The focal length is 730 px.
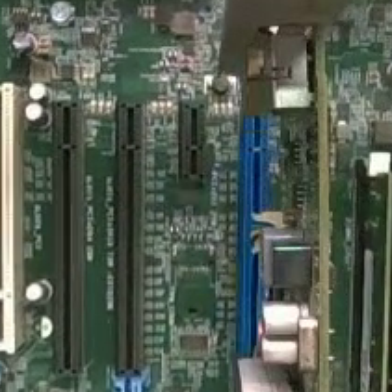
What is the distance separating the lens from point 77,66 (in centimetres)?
24.5

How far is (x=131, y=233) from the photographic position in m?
0.246

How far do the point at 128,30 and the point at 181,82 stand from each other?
2.4cm

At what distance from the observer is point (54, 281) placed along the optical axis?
24.4 cm

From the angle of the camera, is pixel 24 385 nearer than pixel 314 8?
No

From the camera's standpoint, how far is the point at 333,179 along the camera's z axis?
247 millimetres

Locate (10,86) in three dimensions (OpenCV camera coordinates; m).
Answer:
(-0.058, -0.034, 0.231)

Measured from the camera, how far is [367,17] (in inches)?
9.68

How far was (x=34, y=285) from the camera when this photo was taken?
236mm

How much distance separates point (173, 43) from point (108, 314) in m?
0.093

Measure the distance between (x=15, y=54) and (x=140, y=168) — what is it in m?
0.054

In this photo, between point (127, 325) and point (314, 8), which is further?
point (127, 325)

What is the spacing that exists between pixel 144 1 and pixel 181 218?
73mm

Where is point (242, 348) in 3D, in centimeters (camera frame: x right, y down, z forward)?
(1.6, 5.1, 24.3)

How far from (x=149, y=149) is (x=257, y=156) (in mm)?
36

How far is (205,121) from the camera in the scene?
24.6cm

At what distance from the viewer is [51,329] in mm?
246

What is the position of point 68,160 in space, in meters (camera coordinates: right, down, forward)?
(-0.042, -0.011, 0.242)

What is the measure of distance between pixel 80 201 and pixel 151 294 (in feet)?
0.128

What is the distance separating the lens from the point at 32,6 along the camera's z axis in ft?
0.799
